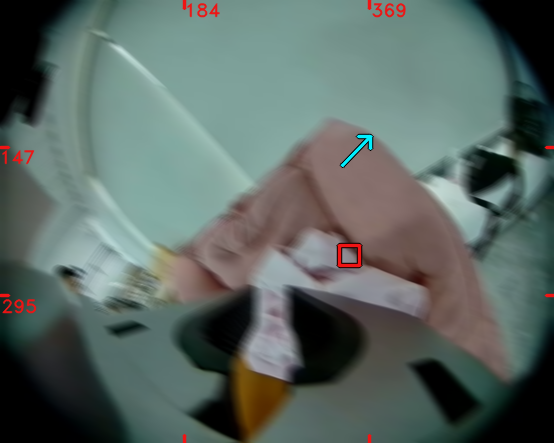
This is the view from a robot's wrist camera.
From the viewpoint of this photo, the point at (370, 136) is 16.1cm away.
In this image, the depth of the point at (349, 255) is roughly 20.5cm.
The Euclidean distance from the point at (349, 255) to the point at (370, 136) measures 19.9cm.
